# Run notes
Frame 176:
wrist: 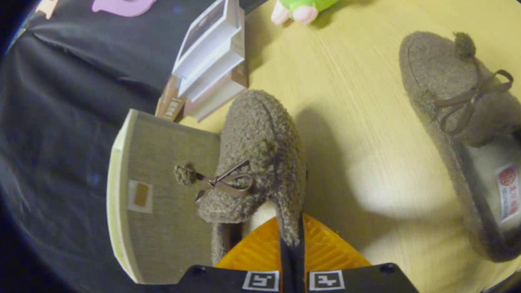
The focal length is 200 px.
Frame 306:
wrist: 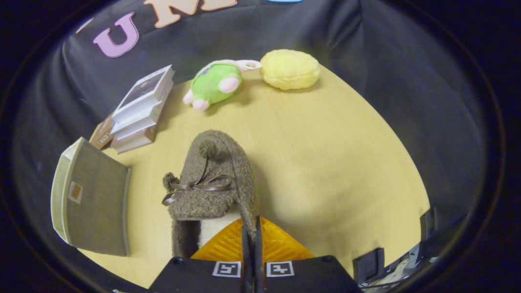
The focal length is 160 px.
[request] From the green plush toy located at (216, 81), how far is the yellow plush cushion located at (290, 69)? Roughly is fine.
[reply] Around 192 millimeters.
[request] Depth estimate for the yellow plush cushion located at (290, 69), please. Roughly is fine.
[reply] Around 366 millimeters.
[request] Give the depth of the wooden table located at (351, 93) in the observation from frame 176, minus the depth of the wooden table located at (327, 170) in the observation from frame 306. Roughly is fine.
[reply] -50 millimeters.
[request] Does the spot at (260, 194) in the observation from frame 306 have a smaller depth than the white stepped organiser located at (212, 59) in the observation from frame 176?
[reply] Yep.
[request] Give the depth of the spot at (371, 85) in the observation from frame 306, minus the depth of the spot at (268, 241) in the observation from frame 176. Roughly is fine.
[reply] 565 millimeters.
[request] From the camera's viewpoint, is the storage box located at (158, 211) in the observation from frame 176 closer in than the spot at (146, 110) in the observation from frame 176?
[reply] Yep.
